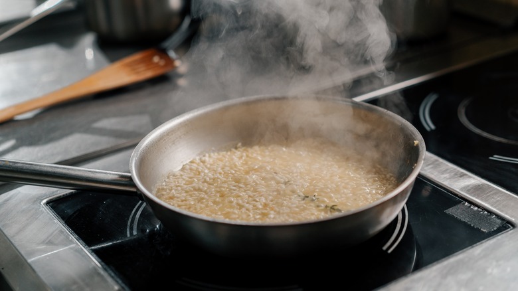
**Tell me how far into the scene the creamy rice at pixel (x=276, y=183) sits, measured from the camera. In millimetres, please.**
797

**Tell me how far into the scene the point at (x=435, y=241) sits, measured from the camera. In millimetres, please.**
733

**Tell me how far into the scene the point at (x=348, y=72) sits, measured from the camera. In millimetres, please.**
1077

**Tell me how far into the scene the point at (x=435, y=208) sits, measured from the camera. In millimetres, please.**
779

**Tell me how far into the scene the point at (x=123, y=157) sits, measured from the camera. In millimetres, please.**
909

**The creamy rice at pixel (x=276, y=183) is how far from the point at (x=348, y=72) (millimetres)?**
324

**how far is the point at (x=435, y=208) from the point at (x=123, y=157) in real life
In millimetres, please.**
342

